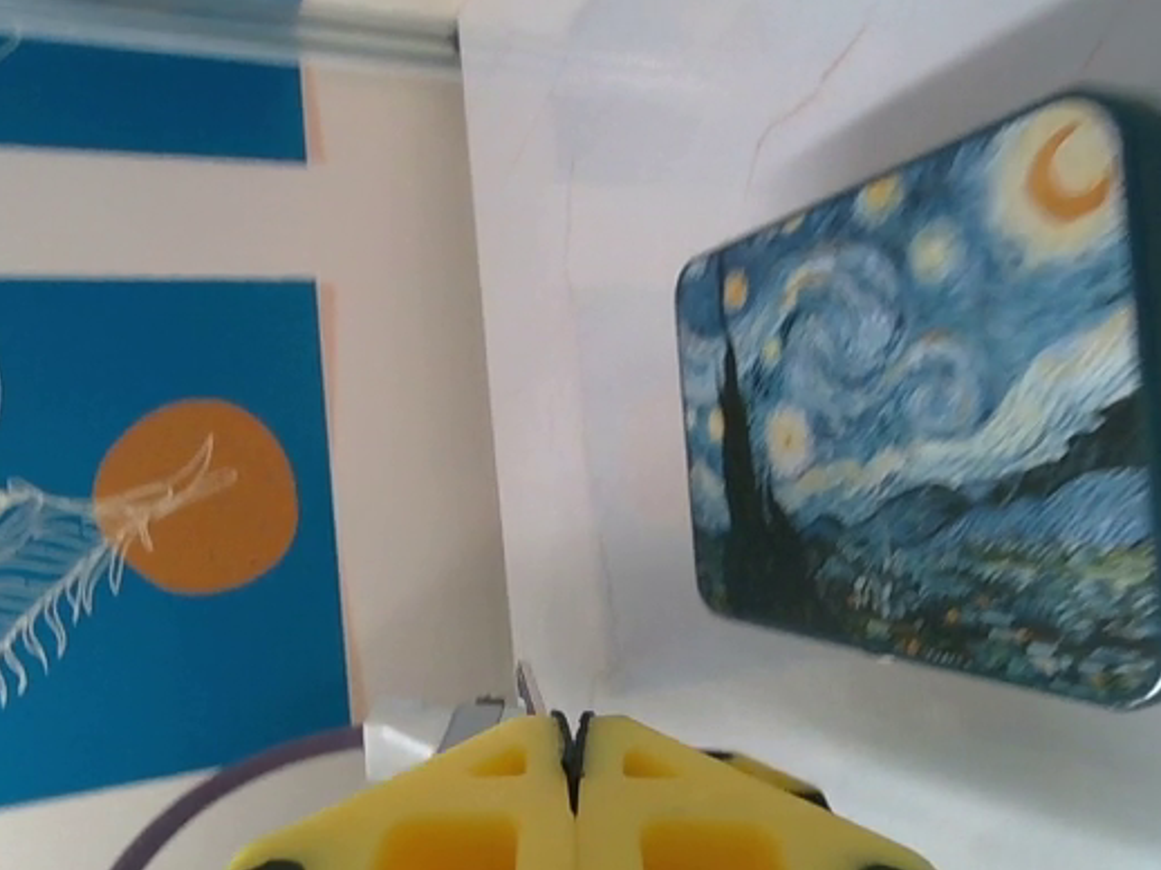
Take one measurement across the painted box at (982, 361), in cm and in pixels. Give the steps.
Actual span ~ 12.6 cm
Opposite edges: (982, 131), (982, 673)
Apparent span = 673 - 131 = 542 px
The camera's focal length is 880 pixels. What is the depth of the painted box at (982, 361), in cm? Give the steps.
Distance = focal length * actual span / apparent span = 880 * 12.6 / 542 = 20.5 cm
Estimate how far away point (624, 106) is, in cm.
51.1
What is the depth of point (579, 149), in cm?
56.9
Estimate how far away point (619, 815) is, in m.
0.071
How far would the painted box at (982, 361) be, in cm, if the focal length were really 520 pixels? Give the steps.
Distance = focal length * actual span / apparent span = 520 * 12.6 / 542 = 12.1 cm
